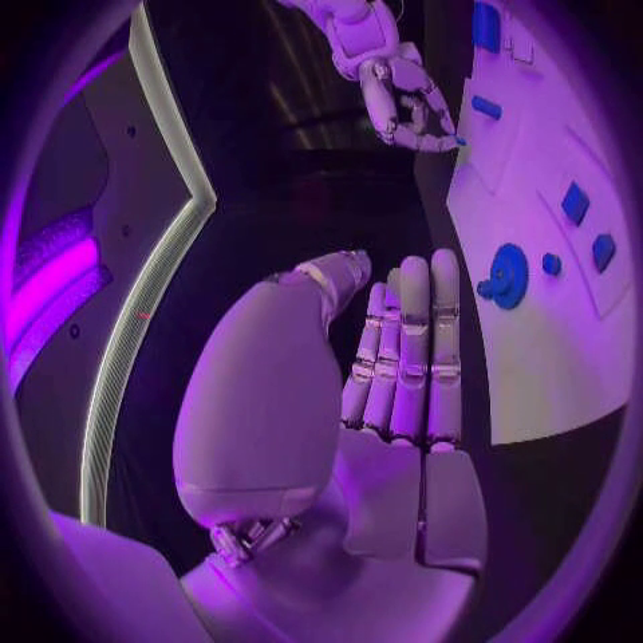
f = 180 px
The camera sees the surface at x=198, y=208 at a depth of 1.17 m.
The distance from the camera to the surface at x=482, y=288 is 0.19 m.
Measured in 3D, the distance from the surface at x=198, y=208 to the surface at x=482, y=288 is 1.72 m.
